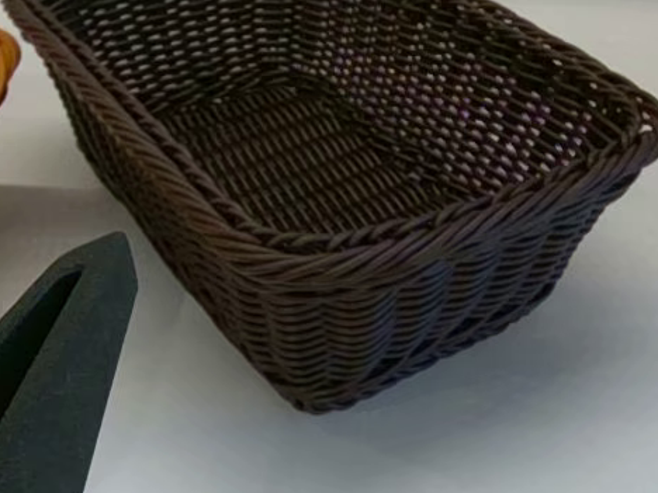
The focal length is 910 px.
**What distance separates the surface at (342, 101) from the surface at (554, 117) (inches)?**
6.1 inches

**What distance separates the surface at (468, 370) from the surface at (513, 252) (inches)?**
2.4 inches

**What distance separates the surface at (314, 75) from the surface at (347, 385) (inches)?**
10.1 inches

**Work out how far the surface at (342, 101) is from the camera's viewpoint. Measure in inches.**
20.6 inches

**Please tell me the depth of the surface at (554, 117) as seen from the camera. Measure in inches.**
15.7 inches

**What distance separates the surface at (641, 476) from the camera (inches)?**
12.5 inches

